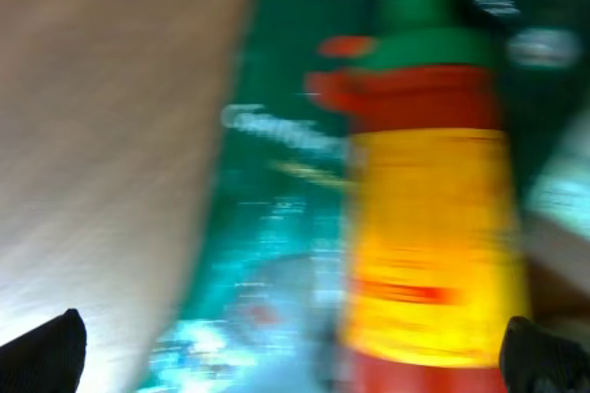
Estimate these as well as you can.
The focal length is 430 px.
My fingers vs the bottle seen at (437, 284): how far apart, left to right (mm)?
right 44
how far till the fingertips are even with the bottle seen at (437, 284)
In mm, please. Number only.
35
